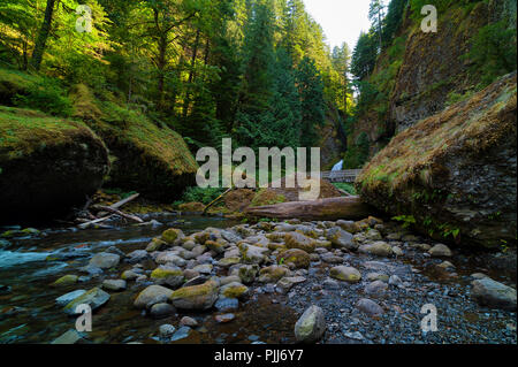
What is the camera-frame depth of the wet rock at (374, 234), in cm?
392.0
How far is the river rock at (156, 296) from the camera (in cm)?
181.1
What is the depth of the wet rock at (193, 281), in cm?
211.7
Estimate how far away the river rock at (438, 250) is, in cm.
272.1
